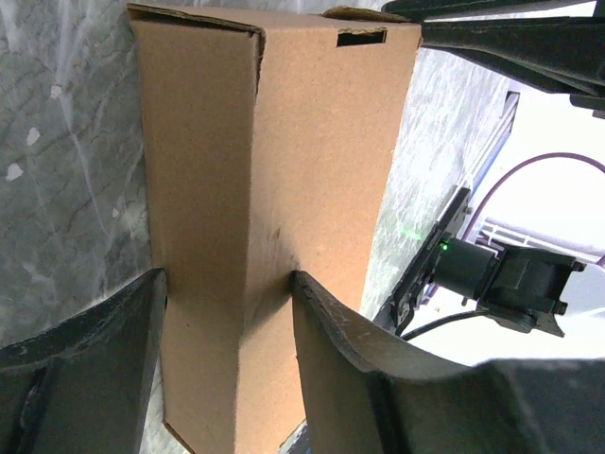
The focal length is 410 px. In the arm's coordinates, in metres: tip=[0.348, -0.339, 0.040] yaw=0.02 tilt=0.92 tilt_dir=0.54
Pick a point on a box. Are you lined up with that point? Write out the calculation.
Box: at (273, 87)
Spot straight below the gripper: (227, 277)
Gap right in the picture ≈ -0.010 m (as if seen from straight overhead; perspective puts the point's pixel right of the landing spot)
Gap up in the picture ≈ 0.070 m
Picture right, in the arm's axes = (cos(yaw), sin(yaw)) = (cos(0.02), sin(0.02)) = (1.000, 0.020)
Picture up, in the arm's axes = (-sin(yaw), cos(yaw)) = (-0.020, 1.000)
Move = gap right · picture right + gap up · picture up = -0.010 · (1.000, 0.020) + 0.070 · (-0.020, 1.000) = (-0.011, 0.070) m
Goal = tip + move = (0.348, -0.339) + (-0.011, 0.070) = (0.337, -0.269) m
Distance to move = √((-0.011)² + 0.070²) = 0.071 m
Lined up (within 0.02 m)? 0.071 ≥ 0.02, so no
